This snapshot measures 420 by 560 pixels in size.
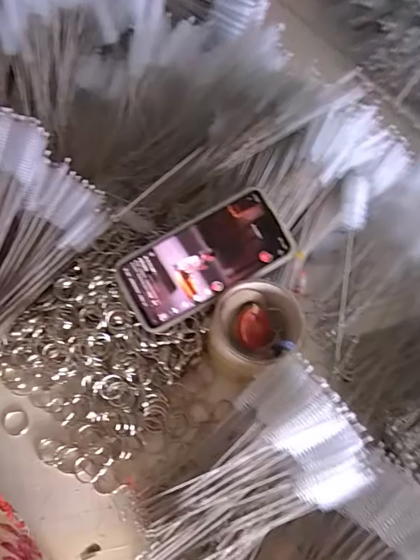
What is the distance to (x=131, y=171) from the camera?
0.461 m

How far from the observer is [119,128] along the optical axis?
1.604 feet

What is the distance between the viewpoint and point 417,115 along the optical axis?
23.63 inches

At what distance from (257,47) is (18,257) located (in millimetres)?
339

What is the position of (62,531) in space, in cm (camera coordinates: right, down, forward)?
(-13.5, 23.1, 31.0)

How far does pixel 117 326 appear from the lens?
1.232 ft

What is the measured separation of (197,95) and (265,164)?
136mm

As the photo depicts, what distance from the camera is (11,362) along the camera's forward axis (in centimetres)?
36.5

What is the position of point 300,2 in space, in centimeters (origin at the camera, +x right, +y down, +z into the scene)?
(15.1, -47.7, 75.8)

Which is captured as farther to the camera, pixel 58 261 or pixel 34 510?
pixel 58 261

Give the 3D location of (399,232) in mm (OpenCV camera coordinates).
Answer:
(204, -47, 449)

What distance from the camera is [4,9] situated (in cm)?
46.6

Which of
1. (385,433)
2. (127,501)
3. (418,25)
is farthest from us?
(418,25)

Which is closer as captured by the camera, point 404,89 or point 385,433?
point 385,433

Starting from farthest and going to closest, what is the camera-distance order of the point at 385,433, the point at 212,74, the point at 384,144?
the point at 212,74 > the point at 384,144 > the point at 385,433

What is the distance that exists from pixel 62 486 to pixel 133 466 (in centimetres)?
6.9

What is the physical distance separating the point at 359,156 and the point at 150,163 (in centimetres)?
22.1

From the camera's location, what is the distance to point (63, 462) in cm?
33.3

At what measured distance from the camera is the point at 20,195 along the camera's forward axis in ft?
1.295

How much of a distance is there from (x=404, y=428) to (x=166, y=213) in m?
0.319

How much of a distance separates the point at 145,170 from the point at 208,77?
5.06 inches

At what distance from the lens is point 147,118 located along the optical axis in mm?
479

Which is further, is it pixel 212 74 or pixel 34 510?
pixel 212 74
